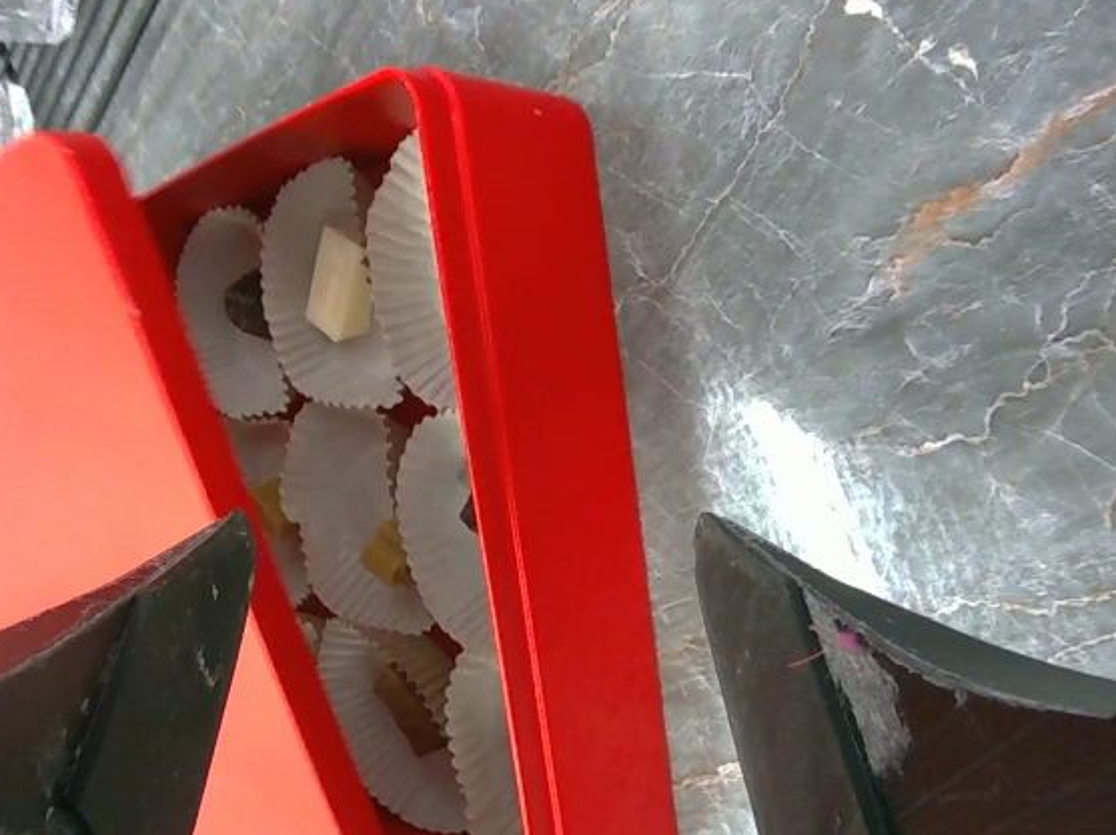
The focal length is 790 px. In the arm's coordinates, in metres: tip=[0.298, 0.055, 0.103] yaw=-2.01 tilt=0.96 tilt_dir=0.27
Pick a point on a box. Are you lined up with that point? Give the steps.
Box: pixel (545, 443)
Where the gripper would land if it went straight down: (699, 454)
Gap right in the picture ~ -0.021 m
Gap up in the picture ~ 0.007 m
Picture right, in the arm's axes = (cos(yaw), sin(yaw)) = (cos(-2.01), sin(-2.01)) = (-0.425, -0.905)
Picture up, in the arm's axes = (-sin(yaw), cos(yaw)) = (0.905, -0.425)
Move = gap right * picture right + gap up * picture up = -0.021 * (-0.425, -0.905) + 0.007 * (0.905, -0.425) = (0.015, 0.016) m
Goal = tip + move = (0.298, 0.055) + (0.015, 0.016) = (0.313, 0.071) m
Length of the move = sqrt(0.015**2 + 0.016**2) = 0.022 m
Lined up (within 0.02 m)? 0.022 >= 0.02, so no
